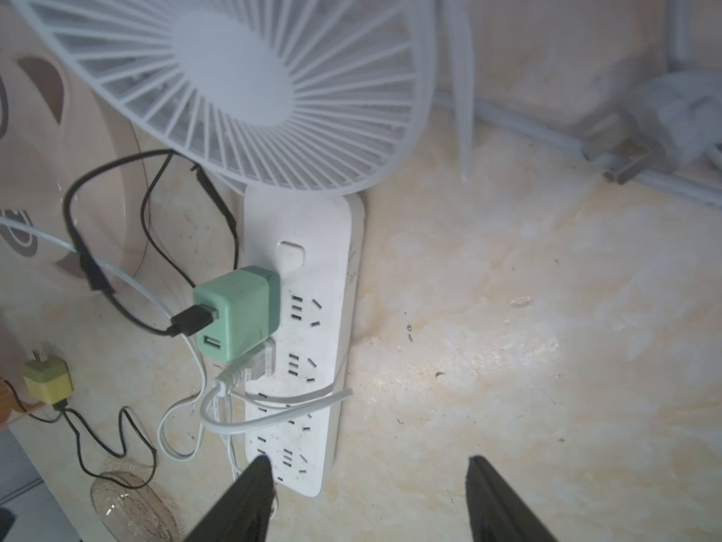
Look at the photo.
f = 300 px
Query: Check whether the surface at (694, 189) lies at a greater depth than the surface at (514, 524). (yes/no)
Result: yes
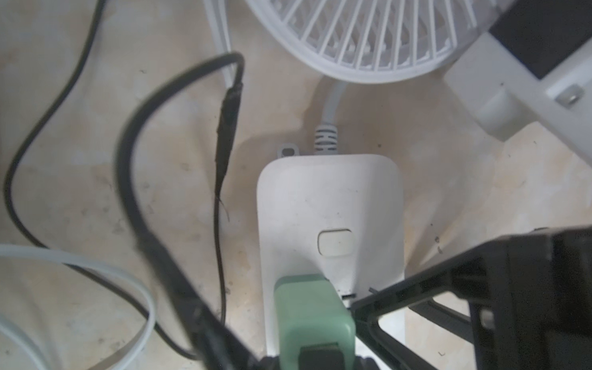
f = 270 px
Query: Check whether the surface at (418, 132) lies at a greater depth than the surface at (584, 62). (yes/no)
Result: yes
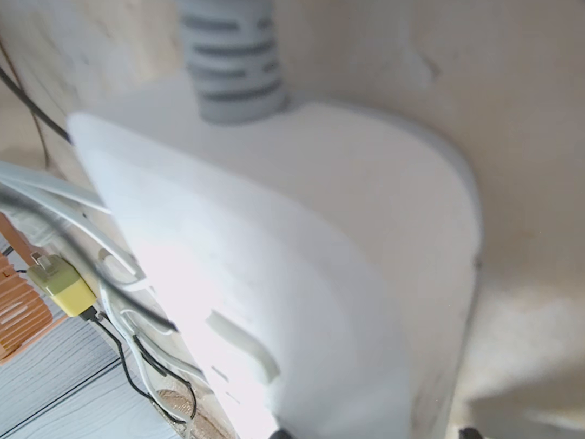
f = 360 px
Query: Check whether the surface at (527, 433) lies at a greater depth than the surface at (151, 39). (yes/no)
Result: no
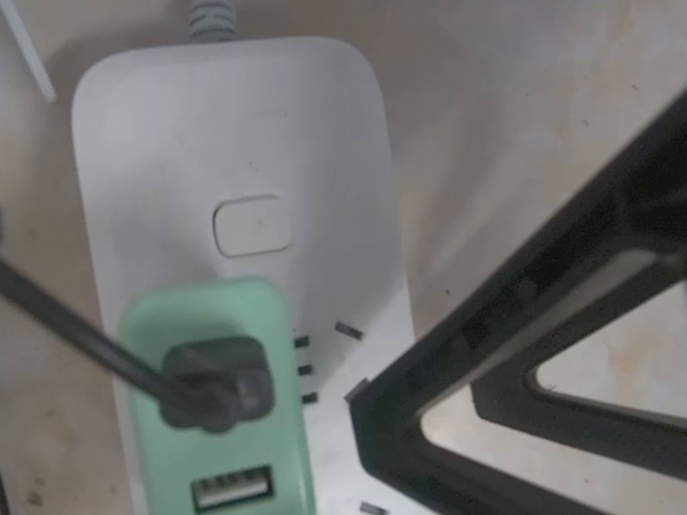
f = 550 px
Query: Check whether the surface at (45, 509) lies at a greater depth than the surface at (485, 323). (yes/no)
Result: yes
